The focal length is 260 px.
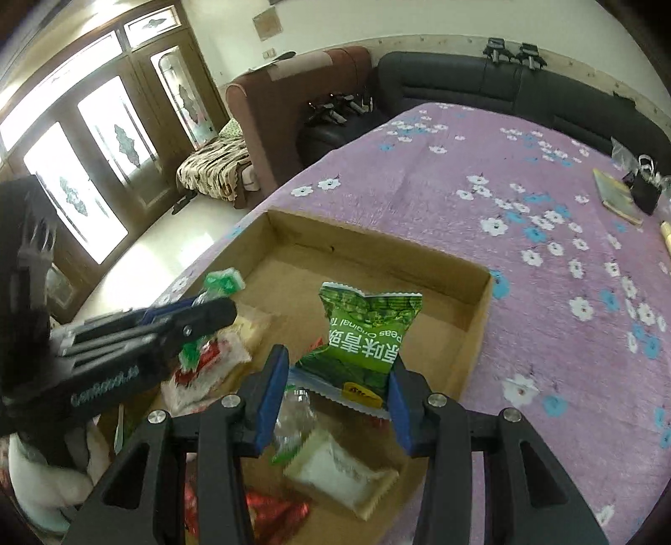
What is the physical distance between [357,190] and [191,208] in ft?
7.762

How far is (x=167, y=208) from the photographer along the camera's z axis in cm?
232.0

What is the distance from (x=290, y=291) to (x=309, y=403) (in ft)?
0.310

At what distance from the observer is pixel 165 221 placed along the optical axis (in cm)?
213.5

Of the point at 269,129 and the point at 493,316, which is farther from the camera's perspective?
the point at 269,129

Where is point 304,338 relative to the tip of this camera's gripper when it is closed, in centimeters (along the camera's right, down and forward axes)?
(-2.3, 0.2, 5.1)

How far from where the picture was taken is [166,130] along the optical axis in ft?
6.411

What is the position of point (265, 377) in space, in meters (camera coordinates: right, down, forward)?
(-0.025, 0.034, 0.087)

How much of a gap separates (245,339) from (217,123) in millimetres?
3254

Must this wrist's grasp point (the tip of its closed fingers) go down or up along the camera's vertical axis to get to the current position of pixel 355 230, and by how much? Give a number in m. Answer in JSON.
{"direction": "up", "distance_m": 0.076}

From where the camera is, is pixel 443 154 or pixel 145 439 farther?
pixel 443 154

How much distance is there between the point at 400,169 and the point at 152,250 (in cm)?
235.6

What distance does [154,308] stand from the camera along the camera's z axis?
134 mm

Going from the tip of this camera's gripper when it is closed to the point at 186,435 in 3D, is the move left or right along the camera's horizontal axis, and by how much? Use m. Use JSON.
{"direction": "left", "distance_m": 0.046}

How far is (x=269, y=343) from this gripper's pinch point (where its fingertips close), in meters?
0.073

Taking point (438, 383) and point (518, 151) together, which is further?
point (518, 151)

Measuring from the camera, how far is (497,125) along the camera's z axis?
344 mm

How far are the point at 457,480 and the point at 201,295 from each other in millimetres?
165

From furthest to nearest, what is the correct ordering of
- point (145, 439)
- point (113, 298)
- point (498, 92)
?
1. point (113, 298)
2. point (498, 92)
3. point (145, 439)

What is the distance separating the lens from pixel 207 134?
2397 millimetres

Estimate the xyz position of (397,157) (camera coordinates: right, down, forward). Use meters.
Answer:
(0.084, -0.169, 0.308)

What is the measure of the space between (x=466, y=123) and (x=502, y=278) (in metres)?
0.364

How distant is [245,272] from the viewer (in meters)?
0.229

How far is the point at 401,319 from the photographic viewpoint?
0.110m

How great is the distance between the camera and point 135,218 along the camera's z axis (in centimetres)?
206.5

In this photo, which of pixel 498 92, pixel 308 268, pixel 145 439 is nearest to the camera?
pixel 145 439

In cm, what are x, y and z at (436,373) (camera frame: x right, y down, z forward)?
(6.4, 5.6, 14.5)
